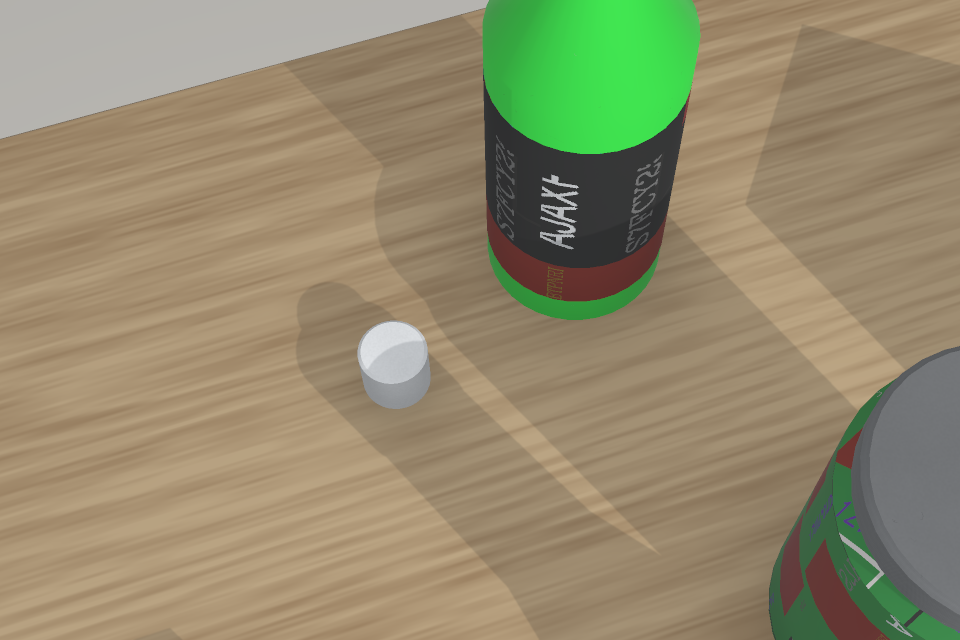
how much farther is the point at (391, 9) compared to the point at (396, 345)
1.296 metres.
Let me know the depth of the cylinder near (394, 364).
0.504 metres.
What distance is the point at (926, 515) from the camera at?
0.363 metres.
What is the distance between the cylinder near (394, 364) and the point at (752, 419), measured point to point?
0.131 metres.
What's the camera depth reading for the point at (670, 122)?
0.443 metres.
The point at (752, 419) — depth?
0.519 metres.
